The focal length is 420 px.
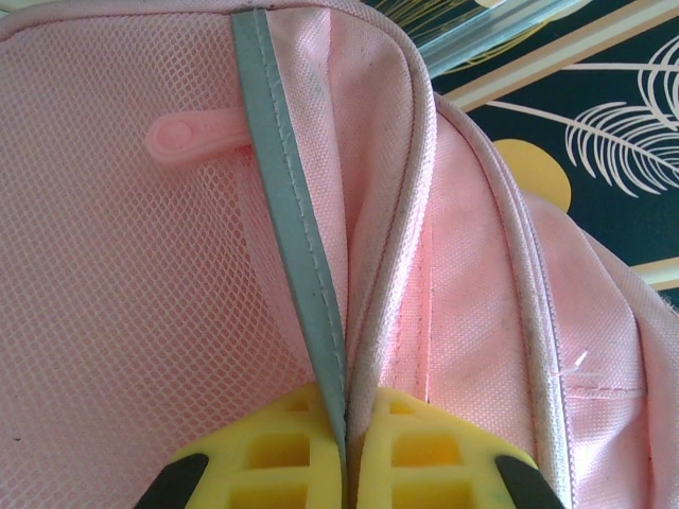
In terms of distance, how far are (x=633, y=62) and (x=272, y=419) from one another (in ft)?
2.340

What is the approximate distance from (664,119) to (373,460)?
70.1 cm

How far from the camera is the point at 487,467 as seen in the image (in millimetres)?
60

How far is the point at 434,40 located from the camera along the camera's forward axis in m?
0.667

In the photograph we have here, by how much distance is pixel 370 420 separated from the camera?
0.074 m

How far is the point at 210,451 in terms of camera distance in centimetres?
6.4

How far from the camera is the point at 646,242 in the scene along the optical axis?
1.957 ft

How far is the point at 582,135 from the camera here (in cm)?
61.6

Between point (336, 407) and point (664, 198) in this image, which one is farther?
point (664, 198)

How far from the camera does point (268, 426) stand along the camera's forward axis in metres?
0.072

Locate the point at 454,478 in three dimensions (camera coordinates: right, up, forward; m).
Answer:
(0.016, -0.031, 0.059)

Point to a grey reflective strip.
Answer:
[292,244]

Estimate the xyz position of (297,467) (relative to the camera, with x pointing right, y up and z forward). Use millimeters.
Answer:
(-6, -33, 65)

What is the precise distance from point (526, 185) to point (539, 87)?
0.148 m

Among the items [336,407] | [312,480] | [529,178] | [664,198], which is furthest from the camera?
[529,178]

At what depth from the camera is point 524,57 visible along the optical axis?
0.638 metres

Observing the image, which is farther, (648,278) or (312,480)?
(648,278)
